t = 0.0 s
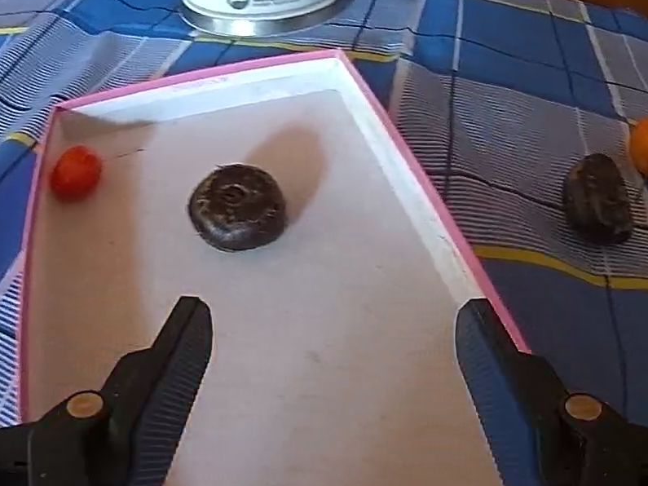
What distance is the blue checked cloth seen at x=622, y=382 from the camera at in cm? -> 18.4 centimeters
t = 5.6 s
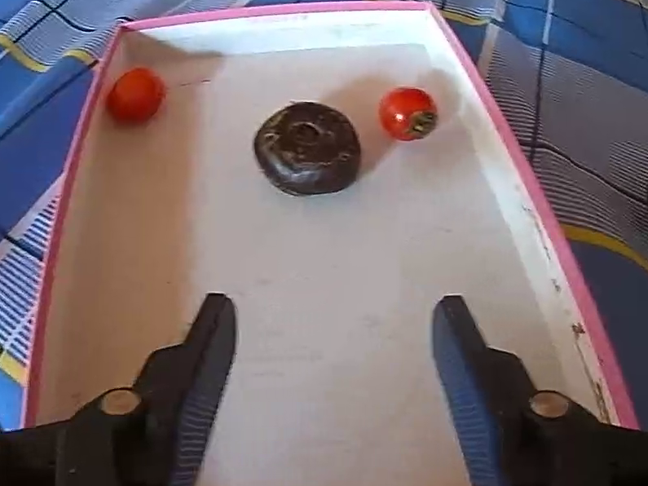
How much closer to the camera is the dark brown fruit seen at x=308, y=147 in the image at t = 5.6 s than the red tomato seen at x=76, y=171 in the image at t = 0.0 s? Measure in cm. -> 3.9 centimeters
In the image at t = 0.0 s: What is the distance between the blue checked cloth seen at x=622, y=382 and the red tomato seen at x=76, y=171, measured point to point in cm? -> 29.1 centimeters
